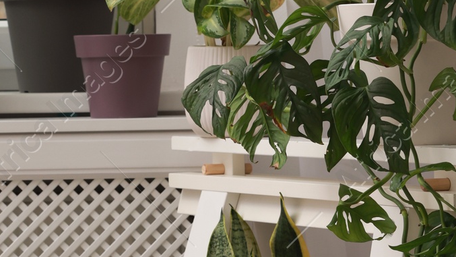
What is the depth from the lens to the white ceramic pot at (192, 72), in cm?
164.9
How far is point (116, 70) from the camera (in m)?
1.844
